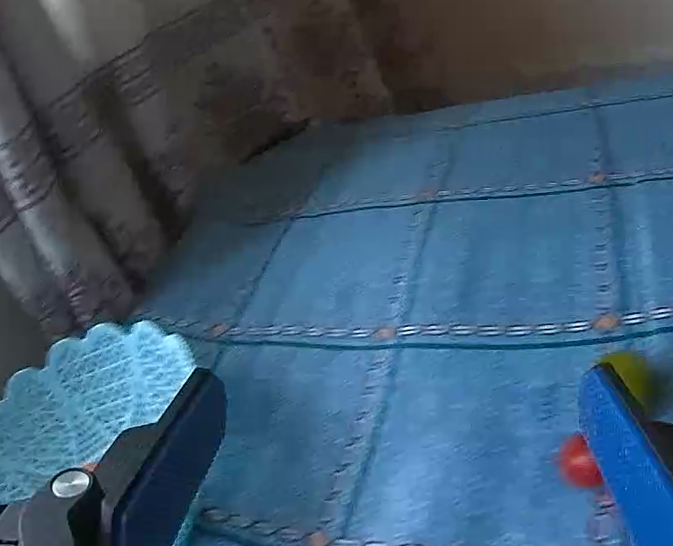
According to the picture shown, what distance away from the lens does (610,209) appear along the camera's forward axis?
1.021 ft

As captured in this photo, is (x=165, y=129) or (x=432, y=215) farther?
(x=165, y=129)

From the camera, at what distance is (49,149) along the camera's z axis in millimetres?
373

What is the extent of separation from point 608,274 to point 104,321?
0.356 m

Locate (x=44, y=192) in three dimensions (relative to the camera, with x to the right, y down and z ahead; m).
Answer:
(-0.206, -0.051, 0.333)

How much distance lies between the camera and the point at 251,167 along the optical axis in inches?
21.95

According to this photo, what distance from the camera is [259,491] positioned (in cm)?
26.6

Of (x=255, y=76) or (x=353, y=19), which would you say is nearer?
(x=255, y=76)

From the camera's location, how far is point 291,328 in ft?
1.141

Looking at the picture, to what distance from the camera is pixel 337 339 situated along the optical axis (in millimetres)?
325

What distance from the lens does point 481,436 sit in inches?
9.54

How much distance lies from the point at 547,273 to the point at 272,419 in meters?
0.181

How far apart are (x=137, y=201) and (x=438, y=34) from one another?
2.734ft

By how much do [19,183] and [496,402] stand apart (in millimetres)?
327

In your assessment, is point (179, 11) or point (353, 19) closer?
point (179, 11)

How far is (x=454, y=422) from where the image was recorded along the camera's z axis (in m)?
0.254

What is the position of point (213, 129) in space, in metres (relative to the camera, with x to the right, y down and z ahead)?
(-0.150, -0.169, 0.616)
